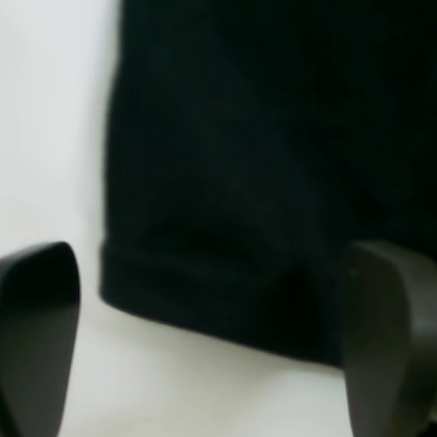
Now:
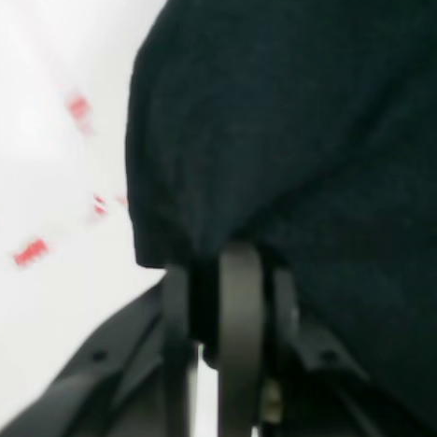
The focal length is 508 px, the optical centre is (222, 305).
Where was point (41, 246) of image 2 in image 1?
out of view
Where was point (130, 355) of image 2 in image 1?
on the gripper
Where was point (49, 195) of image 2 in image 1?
out of view
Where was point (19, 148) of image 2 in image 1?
out of view
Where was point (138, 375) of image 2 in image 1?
on the gripper
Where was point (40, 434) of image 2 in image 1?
on the gripper
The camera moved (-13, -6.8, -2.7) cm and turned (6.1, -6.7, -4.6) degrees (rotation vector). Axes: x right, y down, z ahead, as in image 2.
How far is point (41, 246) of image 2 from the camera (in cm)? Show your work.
Match in image 1: out of view, so can't triangulate
Depth by eye ~ 22.3 cm
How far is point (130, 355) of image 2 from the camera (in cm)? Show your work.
Match in image 1: it moves with the camera, so can't triangulate
Depth by eye ~ 8.5 cm
